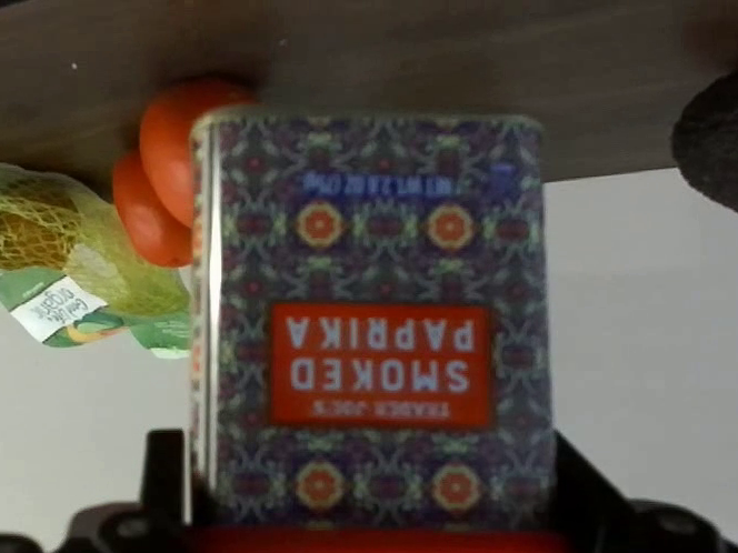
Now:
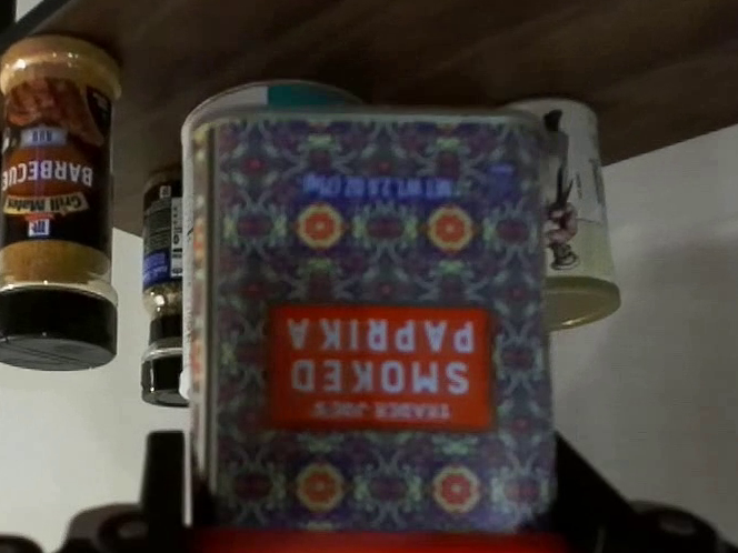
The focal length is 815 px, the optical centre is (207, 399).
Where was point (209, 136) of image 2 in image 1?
moved
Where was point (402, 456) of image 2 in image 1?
moved
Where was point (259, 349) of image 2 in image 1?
moved
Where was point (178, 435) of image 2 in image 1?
on the gripper
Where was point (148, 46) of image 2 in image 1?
out of view
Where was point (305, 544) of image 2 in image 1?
moved
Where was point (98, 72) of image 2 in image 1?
out of view
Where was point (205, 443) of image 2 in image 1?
moved
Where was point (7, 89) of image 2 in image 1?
out of view
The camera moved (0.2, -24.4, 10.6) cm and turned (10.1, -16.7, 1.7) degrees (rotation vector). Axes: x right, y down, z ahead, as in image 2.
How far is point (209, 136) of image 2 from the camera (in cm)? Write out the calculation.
Same point in image 1: it moved, so can't triangulate
Depth by eye: about 14.2 cm
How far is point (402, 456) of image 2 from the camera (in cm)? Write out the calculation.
Same point in image 1: it moved, so can't triangulate
Depth by eye: about 13.5 cm
